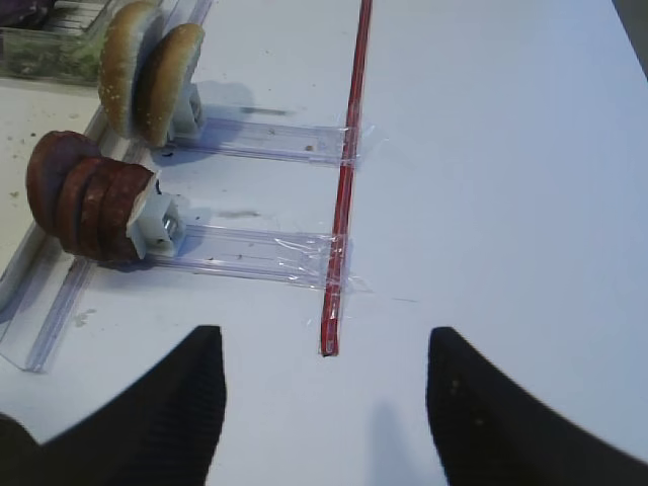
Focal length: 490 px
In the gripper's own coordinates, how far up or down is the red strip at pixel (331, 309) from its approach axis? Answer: down by 9.0 centimetres
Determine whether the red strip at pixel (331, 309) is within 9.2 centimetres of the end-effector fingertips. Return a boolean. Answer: false
